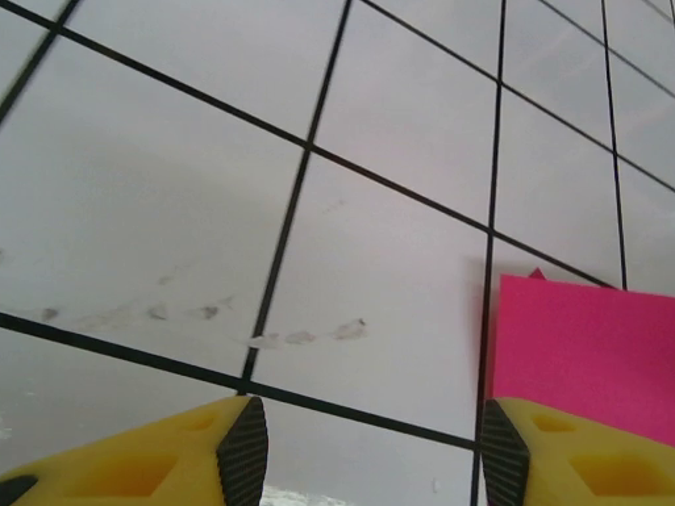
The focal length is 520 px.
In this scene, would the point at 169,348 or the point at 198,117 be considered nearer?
the point at 169,348

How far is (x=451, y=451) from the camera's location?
203mm

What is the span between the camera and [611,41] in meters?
0.376

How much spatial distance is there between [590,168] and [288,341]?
22.6cm

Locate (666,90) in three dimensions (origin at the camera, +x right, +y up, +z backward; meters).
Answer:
(0.262, 0.130, -0.392)

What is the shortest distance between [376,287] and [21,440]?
0.413 feet

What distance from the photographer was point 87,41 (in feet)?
0.620

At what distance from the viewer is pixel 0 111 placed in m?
0.168

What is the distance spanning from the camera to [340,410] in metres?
0.188

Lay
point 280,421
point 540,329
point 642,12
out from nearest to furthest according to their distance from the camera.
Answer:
1. point 280,421
2. point 540,329
3. point 642,12

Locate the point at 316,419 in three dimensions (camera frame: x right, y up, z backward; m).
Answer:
(-0.007, -0.058, -0.183)

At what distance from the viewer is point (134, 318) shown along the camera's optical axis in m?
0.167

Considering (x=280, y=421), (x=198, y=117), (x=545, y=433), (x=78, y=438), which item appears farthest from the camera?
(x=198, y=117)

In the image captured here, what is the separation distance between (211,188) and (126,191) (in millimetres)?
29

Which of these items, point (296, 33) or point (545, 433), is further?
point (296, 33)

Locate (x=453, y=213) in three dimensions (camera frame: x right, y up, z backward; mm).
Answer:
(55, 19, -244)

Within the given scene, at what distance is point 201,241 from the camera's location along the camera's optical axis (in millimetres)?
185

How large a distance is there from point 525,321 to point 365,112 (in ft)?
0.391

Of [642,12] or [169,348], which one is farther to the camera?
[642,12]

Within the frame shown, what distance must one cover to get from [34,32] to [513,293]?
210mm

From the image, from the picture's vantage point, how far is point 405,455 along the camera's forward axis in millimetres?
194

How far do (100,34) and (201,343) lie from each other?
11.9 centimetres

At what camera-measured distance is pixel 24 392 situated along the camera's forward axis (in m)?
0.149
